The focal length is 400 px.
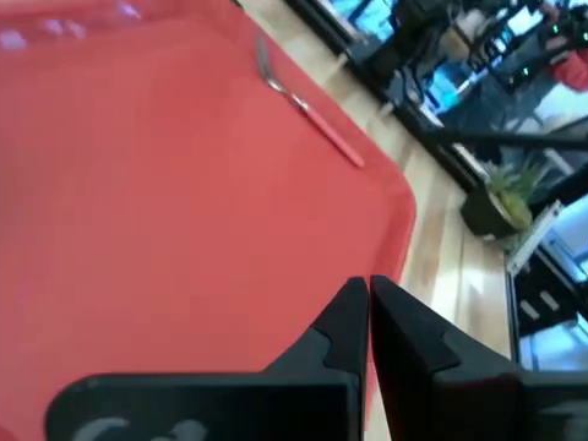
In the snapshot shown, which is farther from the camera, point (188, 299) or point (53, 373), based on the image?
point (188, 299)

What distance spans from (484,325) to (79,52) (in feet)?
1.662

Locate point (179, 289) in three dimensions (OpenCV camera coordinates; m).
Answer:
(-0.074, 0.045, 0.267)

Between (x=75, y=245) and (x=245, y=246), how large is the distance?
0.117 metres

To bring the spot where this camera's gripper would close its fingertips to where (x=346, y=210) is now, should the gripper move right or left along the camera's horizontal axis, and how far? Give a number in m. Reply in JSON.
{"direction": "right", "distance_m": 0.037}

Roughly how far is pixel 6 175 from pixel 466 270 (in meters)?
0.500

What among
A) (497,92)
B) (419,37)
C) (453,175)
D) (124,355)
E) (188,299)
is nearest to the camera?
(124,355)

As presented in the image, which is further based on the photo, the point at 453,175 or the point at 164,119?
the point at 453,175

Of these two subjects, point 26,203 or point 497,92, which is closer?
point 26,203

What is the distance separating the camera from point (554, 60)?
6.017 ft

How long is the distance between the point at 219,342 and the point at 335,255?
0.491 ft

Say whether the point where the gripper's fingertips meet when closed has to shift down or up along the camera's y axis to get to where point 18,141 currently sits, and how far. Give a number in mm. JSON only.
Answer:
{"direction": "up", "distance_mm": 68}

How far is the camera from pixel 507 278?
603mm

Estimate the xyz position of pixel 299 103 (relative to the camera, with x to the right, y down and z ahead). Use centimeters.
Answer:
(0.8, -14.0, 47.8)

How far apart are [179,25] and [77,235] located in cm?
27.4

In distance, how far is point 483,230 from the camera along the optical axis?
590 millimetres

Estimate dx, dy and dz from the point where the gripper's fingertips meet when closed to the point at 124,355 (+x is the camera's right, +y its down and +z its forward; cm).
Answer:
(-11.4, 5.5, 11.9)

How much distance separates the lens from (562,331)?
73.6 centimetres

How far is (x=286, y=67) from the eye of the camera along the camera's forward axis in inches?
18.88

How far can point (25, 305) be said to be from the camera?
0.700ft

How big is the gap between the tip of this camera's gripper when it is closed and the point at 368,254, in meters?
0.306

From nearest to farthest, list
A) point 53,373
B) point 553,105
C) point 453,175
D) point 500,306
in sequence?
point 53,373, point 500,306, point 453,175, point 553,105

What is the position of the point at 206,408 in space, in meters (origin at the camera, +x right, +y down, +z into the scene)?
(-0.008, 0.017, 0.036)

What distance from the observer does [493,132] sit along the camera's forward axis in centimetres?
63.0

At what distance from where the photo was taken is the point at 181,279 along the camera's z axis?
0.272 m

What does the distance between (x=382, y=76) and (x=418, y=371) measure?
649 mm

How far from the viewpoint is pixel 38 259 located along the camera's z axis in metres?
0.228
